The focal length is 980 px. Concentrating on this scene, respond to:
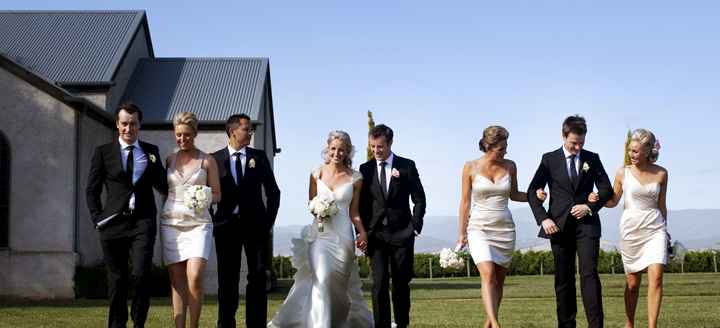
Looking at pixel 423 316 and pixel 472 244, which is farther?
pixel 423 316

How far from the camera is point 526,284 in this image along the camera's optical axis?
3622 cm

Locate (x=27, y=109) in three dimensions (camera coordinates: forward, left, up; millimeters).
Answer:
(23406, 7979, 1308)

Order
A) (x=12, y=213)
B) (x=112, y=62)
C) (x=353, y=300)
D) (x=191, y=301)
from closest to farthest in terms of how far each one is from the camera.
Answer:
(x=191, y=301) → (x=353, y=300) → (x=12, y=213) → (x=112, y=62)

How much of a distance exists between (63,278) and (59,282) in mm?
130

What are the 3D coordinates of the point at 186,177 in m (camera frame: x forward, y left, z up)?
(9.92, 1.76, -0.14)

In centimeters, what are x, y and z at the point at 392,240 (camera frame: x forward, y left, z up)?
(1087, -36, -85)

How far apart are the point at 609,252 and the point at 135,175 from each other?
54163 millimetres

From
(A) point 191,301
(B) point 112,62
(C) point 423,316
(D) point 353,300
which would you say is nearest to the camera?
(A) point 191,301

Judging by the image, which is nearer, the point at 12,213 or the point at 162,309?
the point at 162,309

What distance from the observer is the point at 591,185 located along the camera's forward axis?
10.7 m

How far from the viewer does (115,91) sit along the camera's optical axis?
99.1 feet

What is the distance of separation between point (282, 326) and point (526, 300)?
1130 centimetres

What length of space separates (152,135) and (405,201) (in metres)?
19.5

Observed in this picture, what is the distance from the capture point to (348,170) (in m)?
11.1

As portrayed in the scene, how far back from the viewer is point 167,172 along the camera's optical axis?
10047 millimetres

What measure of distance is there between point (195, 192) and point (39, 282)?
48.5 ft

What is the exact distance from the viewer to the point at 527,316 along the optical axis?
15.8m

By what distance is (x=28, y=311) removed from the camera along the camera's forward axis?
1806 centimetres

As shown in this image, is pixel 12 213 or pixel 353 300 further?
pixel 12 213

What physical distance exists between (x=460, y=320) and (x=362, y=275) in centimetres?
4179

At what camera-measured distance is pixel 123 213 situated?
9.66m

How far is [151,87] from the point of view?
104 feet
